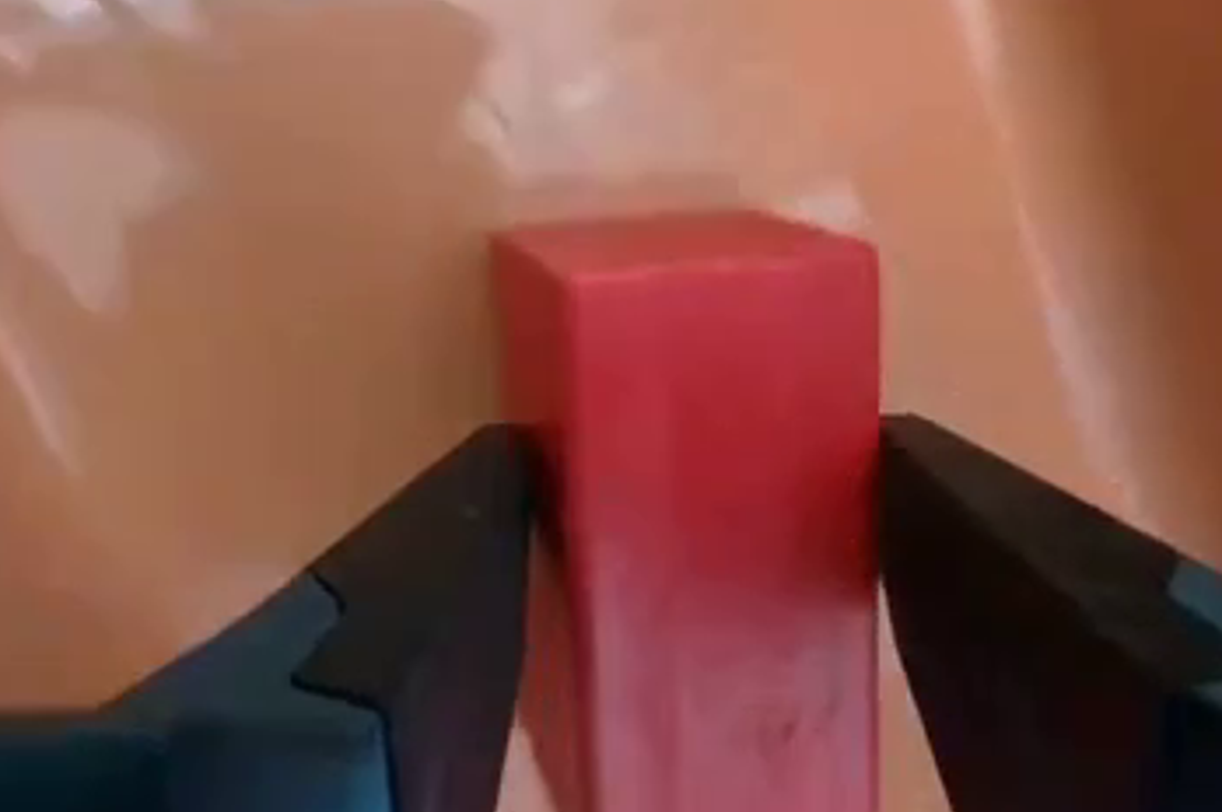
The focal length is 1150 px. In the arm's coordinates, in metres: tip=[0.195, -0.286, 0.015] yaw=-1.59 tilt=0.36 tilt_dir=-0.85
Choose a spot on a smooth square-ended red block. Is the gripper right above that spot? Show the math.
Smooth square-ended red block: pixel (691, 320)
Spot straight below the gripper: (685, 465)
Error right in the picture ≈ -0.005 m
Error up in the picture ≈ 0.017 m
Picture right, in the arm's axes = (cos(yaw), sin(yaw)) = (cos(-1.59), sin(-1.59)) = (-0.019, -1.000)
Picture up, in the arm's axes = (-sin(yaw), cos(yaw)) = (1.000, -0.019)
Move = error right × picture right + error up × picture up = -0.005 × (-0.019, -1.000) + 0.017 × (1.000, -0.019) = (0.017, 0.005) m
Goal = tip + move = (0.195, -0.286) + (0.017, 0.005) = (0.212, -0.281) m
Distance to move = √(0.017² + 0.005²) = 0.018 m
Lined up (within 0.02 m)? 0.018 < 0.02, so yes
